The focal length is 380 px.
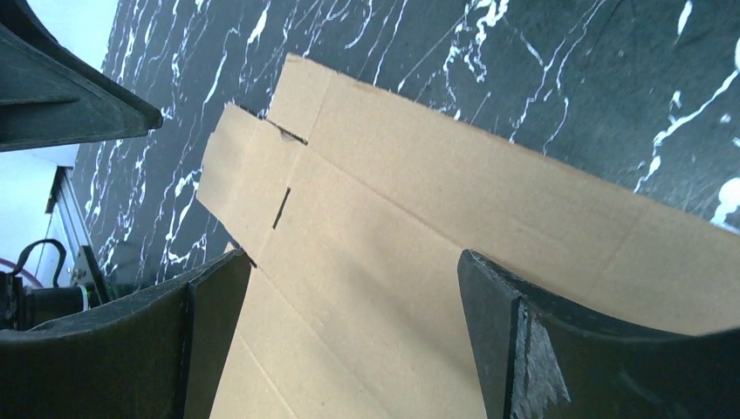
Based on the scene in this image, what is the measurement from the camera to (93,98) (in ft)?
0.677

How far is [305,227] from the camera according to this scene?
23.4 centimetres

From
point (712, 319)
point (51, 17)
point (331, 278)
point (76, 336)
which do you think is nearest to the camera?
point (76, 336)

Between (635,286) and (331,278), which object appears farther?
(331,278)

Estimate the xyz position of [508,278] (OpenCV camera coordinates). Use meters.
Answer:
(0.039, 0.019, 0.107)

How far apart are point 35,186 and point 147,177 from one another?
15.08 inches

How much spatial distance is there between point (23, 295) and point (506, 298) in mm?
521

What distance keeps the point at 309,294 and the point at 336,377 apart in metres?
0.049

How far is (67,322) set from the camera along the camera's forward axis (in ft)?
0.248

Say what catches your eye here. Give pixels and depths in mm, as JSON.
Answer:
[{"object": "paper box", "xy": [419, 201], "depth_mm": 184}]

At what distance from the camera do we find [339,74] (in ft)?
0.752

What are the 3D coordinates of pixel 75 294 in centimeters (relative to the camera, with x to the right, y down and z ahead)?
(-34.9, 9.6, 44.2)

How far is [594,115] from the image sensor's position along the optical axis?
0.141 metres

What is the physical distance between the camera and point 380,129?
204mm

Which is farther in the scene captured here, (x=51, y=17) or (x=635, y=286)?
(x=51, y=17)

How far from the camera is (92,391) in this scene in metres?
0.065

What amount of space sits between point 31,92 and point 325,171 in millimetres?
156

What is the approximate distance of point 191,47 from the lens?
36.5 centimetres
